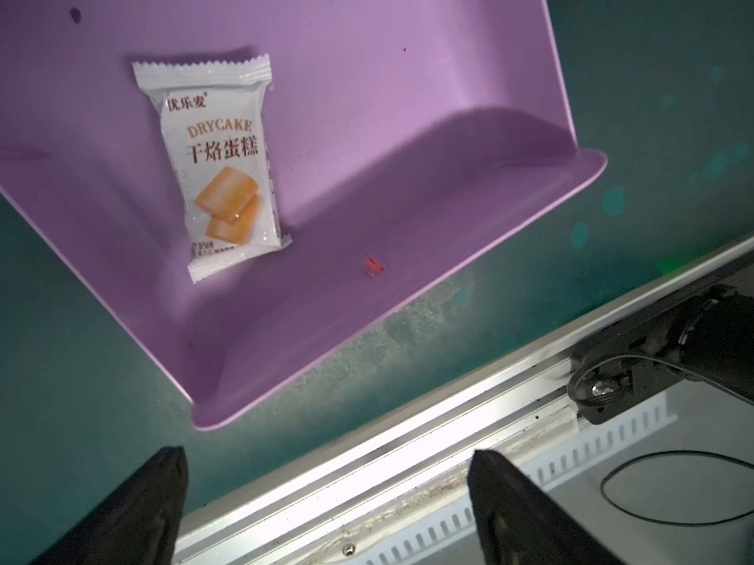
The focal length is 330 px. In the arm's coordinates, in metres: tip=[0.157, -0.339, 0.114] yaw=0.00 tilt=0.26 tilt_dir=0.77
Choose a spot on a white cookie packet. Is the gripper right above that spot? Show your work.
White cookie packet: at (205, 96)
Spot straight below the gripper: (296, 325)
Offset right in the picture ≈ -0.036 m
Offset up in the picture ≈ 0.107 m
Picture right, in the arm's axes = (cos(yaw), sin(yaw)) = (cos(0.00), sin(0.00)) = (1.000, 0.000)
Picture up, in the arm's axes = (-sin(yaw), cos(yaw)) = (0.000, 1.000)
Move = offset right × picture right + offset up × picture up = -0.036 × (1.000, 0.000) + 0.107 × (0.000, 1.000) = (-0.036, 0.107) m
New position = tip + move = (0.157, -0.339) + (-0.036, 0.107) = (0.121, -0.232) m
Length of the move = √((-0.036)² + 0.107²) = 0.113 m
Lined up (within 0.02 m)? 0.113 ≥ 0.02, so no
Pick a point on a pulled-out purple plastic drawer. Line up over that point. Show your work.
Pulled-out purple plastic drawer: at (420, 137)
Spot straight below the gripper: (296, 325)
Offset right in the picture ≈ 0.068 m
Offset up in the picture ≈ 0.096 m
Picture right, in the arm's axes = (cos(yaw), sin(yaw)) = (cos(0.00), sin(0.00)) = (1.000, 0.000)
Picture up, in the arm's axes = (-sin(yaw), cos(yaw)) = (0.000, 1.000)
Move = offset right × picture right + offset up × picture up = 0.068 × (1.000, 0.000) + 0.096 × (0.000, 1.000) = (0.068, 0.096) m
New position = tip + move = (0.157, -0.339) + (0.068, 0.096) = (0.225, -0.243) m
Length of the move = √(0.068² + 0.096²) = 0.118 m
Lined up before the move (within 0.02 m)? 0.118 ≥ 0.02, so no
